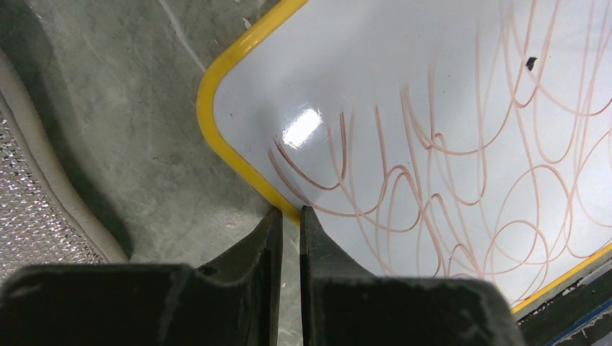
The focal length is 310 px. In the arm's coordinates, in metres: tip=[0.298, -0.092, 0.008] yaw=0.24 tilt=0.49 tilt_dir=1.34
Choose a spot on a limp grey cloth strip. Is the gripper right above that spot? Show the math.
Limp grey cloth strip: at (18, 111)
Where the gripper would land: (291, 207)
Offset right in the picture: about -0.088 m
Offset up in the picture: about 0.056 m
Picture right, in the arm's axes = (cos(yaw), sin(yaw)) = (cos(0.24), sin(0.24)) = (0.971, 0.238)
Picture up, in the arm's axes = (-sin(yaw), cos(yaw)) = (-0.238, 0.971)
Move = offset right * picture right + offset up * picture up = -0.088 * (0.971, 0.238) + 0.056 * (-0.238, 0.971) = (-0.099, 0.033) m
Goal = tip + move = (0.298, -0.092) + (-0.099, 0.033) = (0.199, -0.059) m
Distance to move = sqrt((-0.099)^2 + 0.033^2) = 0.104 m
Lined up (within 0.02 m)? 0.104 >= 0.02, so no
